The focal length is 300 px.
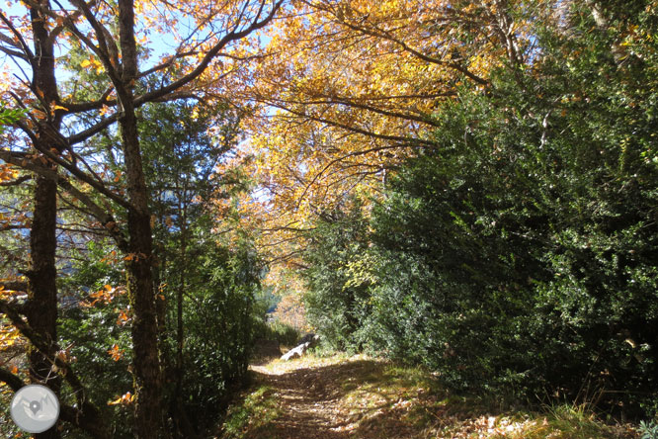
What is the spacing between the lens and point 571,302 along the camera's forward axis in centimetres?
284

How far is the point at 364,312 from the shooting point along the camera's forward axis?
8602 mm

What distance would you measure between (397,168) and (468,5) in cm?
293

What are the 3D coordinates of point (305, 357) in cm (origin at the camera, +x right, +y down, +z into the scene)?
(-94, 558, 1212)

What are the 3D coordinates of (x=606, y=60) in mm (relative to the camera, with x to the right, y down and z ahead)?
(2614, -1495, 2824)

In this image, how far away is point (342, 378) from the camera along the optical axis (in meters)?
7.43

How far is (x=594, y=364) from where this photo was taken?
9.78 feet

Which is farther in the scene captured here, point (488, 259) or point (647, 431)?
point (488, 259)

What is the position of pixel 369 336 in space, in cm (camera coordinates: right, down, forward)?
(102, 297, 760)

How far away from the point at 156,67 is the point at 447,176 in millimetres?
3951

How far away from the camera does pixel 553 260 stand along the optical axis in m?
2.99

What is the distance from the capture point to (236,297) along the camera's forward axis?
703cm

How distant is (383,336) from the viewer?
593cm

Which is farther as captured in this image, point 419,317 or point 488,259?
point 419,317

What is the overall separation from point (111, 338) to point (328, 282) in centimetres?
638

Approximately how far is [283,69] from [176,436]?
716 cm

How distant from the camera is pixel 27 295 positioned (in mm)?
3613

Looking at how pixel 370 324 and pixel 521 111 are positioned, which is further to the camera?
pixel 370 324

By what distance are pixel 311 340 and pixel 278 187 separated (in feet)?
26.4

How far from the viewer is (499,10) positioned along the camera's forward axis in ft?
15.2

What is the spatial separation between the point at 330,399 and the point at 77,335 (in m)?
4.88

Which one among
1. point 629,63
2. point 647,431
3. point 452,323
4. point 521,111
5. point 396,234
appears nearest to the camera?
point 647,431

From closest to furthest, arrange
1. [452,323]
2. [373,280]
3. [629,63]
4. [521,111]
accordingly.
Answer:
[629,63]
[521,111]
[452,323]
[373,280]
